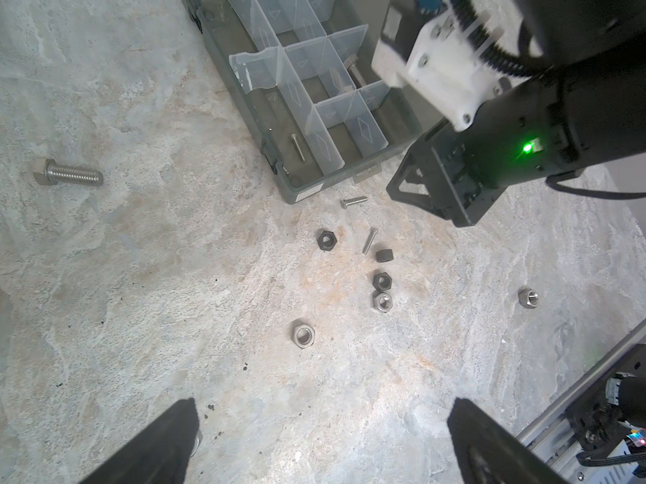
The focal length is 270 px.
**you're the gripper. is the box at [313, 190] less than 20 cm from your fingertips? True or false?**
false

